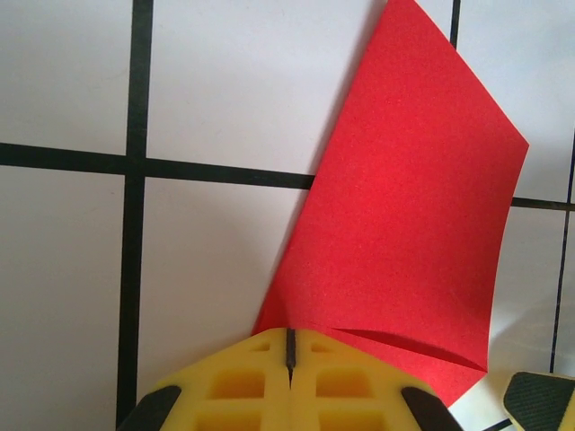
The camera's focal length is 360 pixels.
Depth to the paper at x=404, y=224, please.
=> approximately 4.6 inches
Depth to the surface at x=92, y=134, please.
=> approximately 2.8 inches
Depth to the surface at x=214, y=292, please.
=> approximately 3.4 inches
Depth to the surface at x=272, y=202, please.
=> approximately 3.6 inches
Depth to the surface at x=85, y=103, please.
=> approximately 2.7 inches
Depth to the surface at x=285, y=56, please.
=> approximately 3.5 inches
